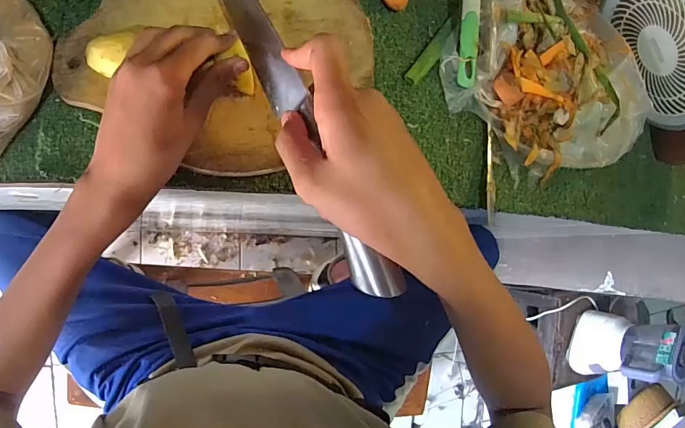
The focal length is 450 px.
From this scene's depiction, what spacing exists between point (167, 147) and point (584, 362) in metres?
1.210

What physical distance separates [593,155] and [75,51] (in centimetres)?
50.9

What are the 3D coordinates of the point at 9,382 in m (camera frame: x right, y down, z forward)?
(-0.250, 0.133, 0.254)

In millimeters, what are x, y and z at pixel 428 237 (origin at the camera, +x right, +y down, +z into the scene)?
(48, 12, 243)

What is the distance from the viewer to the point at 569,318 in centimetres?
112.5

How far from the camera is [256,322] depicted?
54.7cm

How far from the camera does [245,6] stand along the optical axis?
29.3cm

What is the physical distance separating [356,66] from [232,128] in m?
0.120

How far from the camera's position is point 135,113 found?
0.254m

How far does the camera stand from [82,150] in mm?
308

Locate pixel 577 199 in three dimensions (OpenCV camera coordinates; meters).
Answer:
(0.278, -0.020, 0.466)

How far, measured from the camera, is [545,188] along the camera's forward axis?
17.73 inches

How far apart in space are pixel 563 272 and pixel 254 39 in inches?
40.15

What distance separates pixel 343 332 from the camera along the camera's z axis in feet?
1.914

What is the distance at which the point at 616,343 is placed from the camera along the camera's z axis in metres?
0.962

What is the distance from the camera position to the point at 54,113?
302mm
